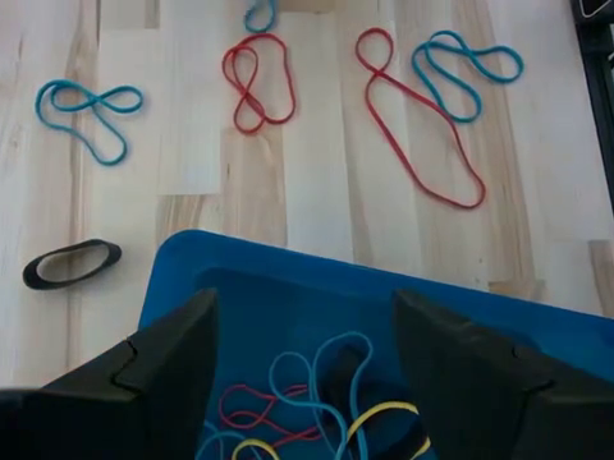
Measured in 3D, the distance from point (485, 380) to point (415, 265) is 218mm.
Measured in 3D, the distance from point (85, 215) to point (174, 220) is 60mm.
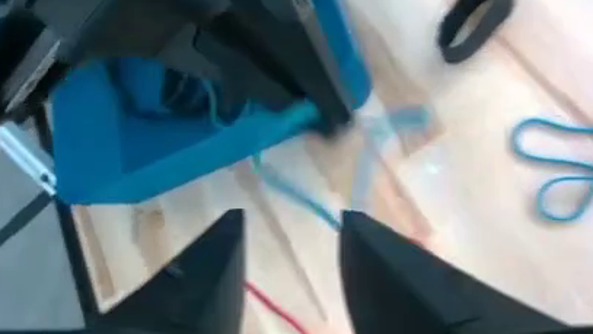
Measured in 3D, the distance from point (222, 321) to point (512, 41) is 285mm.
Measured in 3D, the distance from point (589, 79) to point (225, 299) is 275mm.
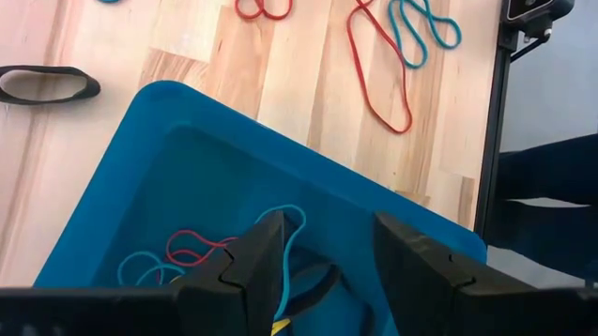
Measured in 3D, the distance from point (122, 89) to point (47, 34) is 55mm.
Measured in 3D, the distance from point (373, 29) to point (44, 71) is 250mm.
